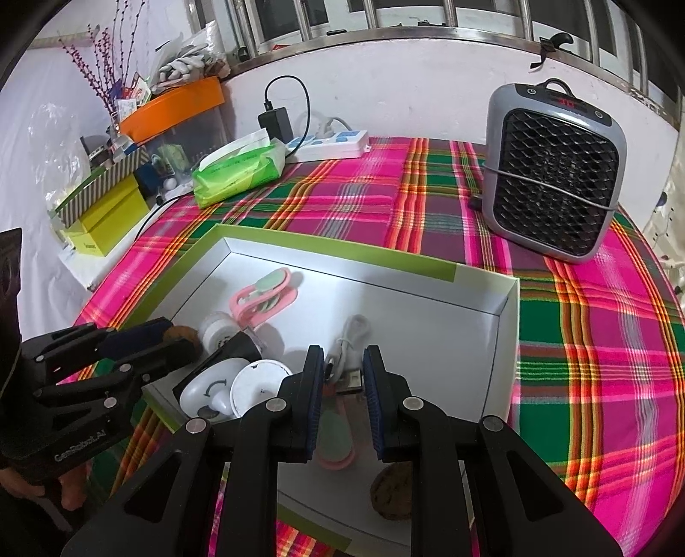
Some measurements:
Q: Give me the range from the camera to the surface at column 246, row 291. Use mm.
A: 171 millimeters
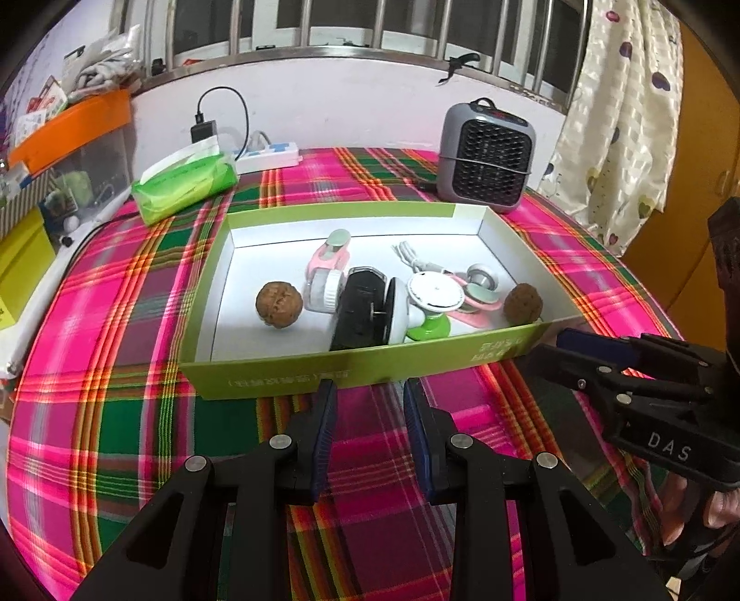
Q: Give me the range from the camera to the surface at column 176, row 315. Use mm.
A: 172 millimeters
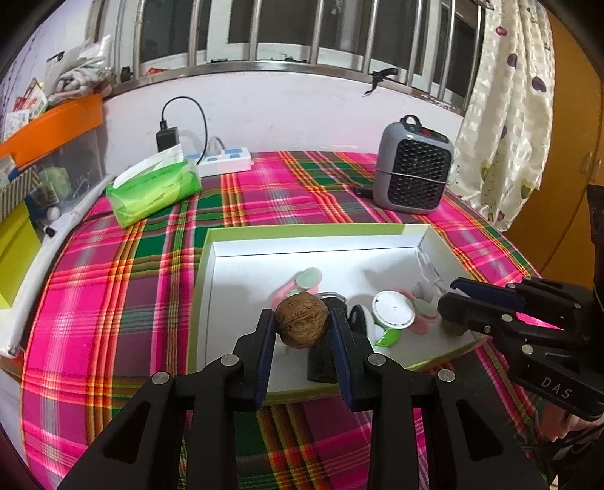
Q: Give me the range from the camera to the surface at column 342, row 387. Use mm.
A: 77 millimeters
